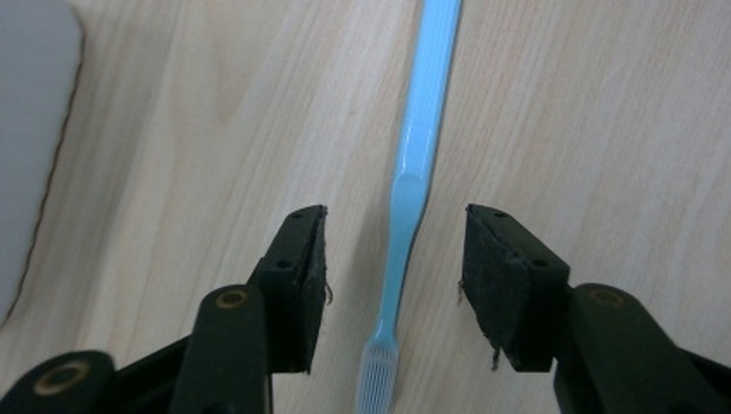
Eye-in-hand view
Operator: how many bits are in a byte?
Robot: eight bits
Operator: How far is pixel (549, 23) to the toothbrush @ (412, 188)?
Robot: 76 mm
Operator: When you look at this photo, can you tell me which of the two, pixel (90, 263) or the toothbrush @ (412, 188), is positioned farther away from the camera that took it?
Robot: Pixel (90, 263)
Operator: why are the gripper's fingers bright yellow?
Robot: they're not yellow, they're black.
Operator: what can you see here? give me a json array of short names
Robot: ["blue toothbrush", "black gripper fingers", "pale grey object with a rounded corner", "light wood surface"]
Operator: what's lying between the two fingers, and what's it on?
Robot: a blue toothbrush is lying on a light wood surface between them.
